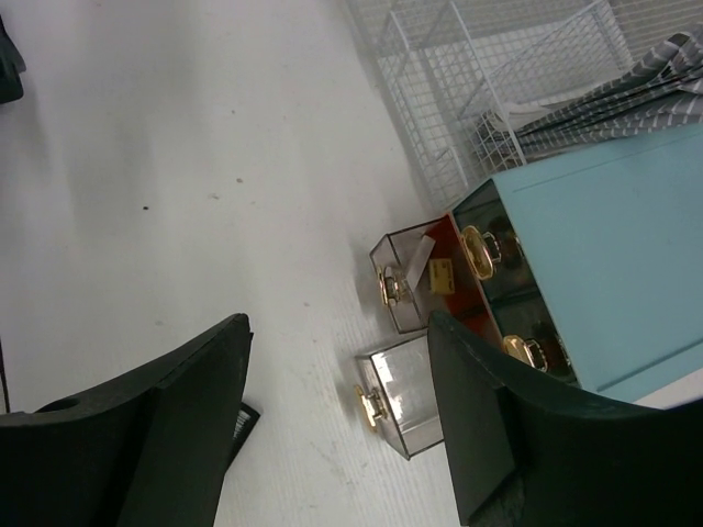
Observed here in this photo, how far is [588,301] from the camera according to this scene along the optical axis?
0.894 feet

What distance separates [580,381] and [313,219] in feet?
0.828

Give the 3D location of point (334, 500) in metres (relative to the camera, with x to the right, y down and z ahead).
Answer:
(-0.016, 0.192, 0.355)

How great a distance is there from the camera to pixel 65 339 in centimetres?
34.4

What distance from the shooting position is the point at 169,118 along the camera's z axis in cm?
39.8

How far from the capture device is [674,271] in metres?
0.289

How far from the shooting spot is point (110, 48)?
0.401m

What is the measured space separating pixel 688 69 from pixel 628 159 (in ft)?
0.237

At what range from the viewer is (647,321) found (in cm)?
27.7

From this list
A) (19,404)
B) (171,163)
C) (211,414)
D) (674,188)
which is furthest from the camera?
(171,163)

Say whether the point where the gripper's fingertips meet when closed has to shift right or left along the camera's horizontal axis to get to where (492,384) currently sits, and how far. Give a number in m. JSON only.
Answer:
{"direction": "right", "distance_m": 0.032}

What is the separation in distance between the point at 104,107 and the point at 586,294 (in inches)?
16.63

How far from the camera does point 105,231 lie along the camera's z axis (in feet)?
1.204

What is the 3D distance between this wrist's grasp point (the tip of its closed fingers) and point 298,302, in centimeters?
24.0

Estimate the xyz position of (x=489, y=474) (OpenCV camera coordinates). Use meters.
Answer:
(0.026, 0.040, 0.084)

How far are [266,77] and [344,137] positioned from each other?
0.319ft

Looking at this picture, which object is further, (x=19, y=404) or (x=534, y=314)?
(x=19, y=404)

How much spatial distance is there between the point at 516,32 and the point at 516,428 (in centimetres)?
54.1

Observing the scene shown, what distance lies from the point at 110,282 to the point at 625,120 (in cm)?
40.4

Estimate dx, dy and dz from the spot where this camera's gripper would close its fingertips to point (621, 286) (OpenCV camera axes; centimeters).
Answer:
(17.9, -0.7, 13.0)

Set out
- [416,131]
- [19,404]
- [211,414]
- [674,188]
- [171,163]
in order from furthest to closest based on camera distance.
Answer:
[416,131] → [171,163] → [19,404] → [674,188] → [211,414]

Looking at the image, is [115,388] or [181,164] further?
[181,164]

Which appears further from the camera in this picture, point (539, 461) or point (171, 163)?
point (171, 163)

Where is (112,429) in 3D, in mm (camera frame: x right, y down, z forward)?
(-37, 25, 66)

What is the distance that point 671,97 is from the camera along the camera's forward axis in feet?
0.839

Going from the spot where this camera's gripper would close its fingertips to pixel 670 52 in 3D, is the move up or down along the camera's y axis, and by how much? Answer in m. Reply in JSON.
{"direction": "up", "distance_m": 0.141}

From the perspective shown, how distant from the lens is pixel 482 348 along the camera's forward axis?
10.7 cm
